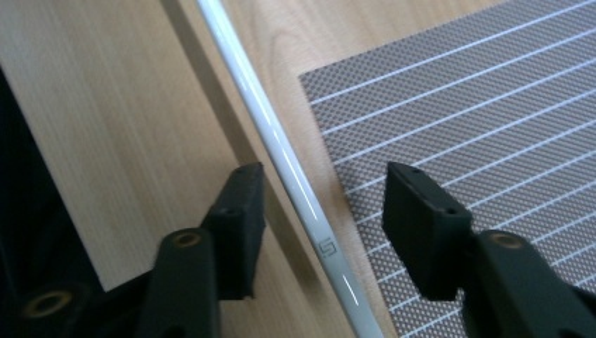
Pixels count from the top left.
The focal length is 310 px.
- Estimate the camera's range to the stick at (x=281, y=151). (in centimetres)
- The stick at (x=281, y=151) sits about 8.5 centimetres away.
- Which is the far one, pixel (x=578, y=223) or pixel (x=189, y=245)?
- That would be pixel (x=578, y=223).
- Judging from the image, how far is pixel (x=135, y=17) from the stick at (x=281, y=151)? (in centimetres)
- Roughly 8.3 centimetres in a straight line.
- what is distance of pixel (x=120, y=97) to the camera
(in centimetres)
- Somewhere near 11.3 centimetres.
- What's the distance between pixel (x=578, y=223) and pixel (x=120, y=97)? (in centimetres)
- I'd say 19.8 centimetres.
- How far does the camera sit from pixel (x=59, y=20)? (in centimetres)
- Close to 11.2 centimetres.
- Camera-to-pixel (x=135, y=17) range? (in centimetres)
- It's roughly 11.5 centimetres from the lens.
